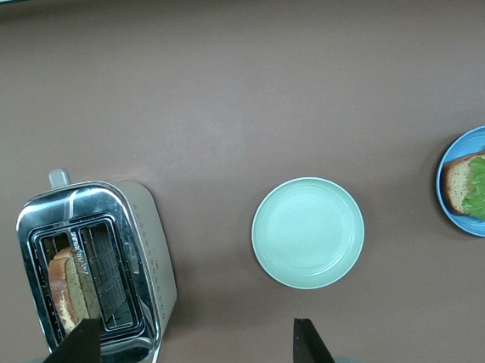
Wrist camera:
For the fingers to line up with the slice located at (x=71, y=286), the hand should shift 16 cm left.
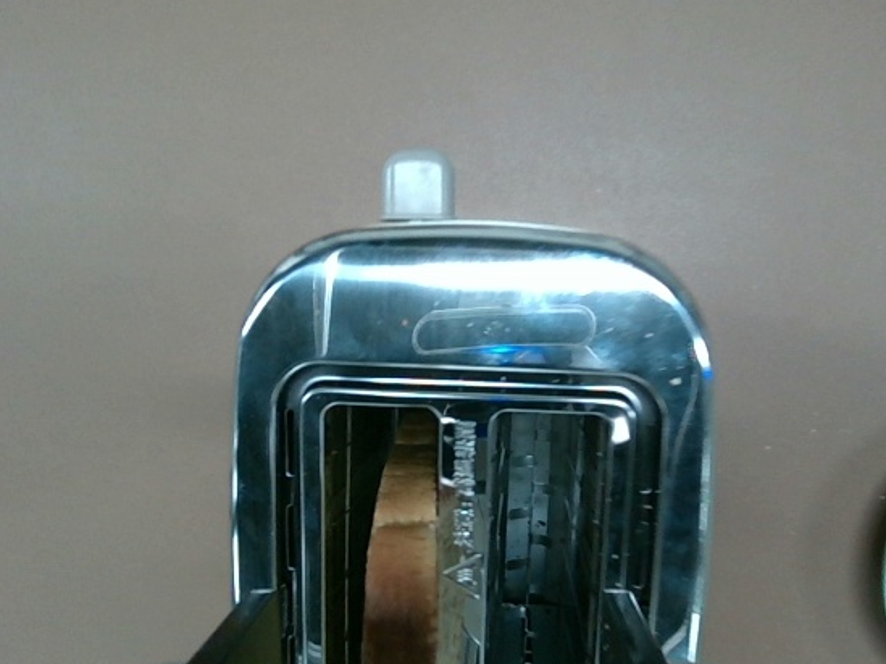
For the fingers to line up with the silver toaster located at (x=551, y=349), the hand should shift 3 cm right.
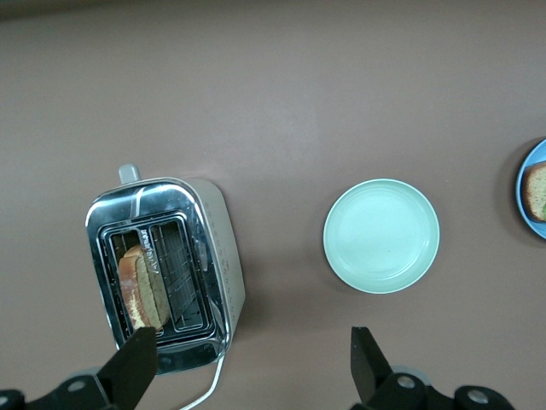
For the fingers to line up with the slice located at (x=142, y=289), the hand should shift 14 cm left.
